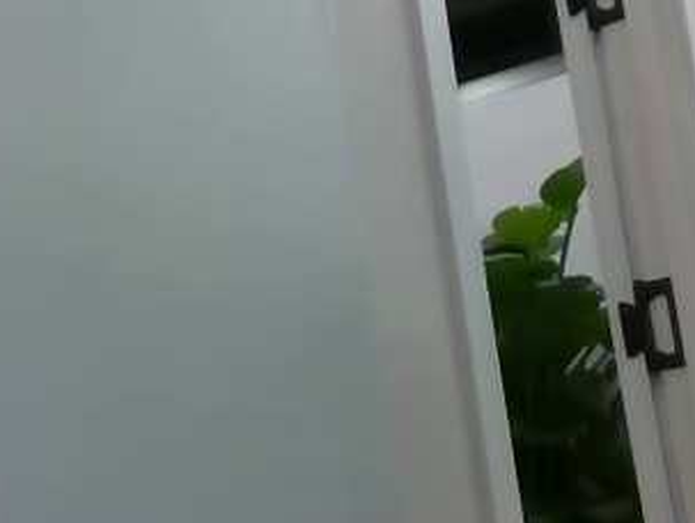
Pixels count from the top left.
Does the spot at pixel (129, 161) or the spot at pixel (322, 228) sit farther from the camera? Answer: spot at pixel (322, 228)
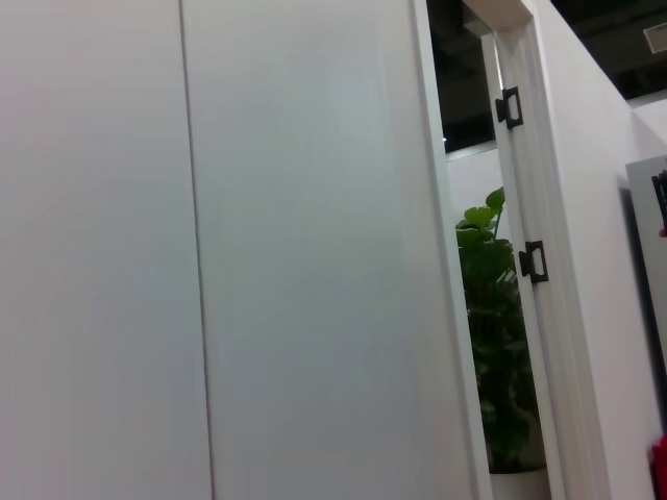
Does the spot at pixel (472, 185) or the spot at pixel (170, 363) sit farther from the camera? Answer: spot at pixel (472, 185)
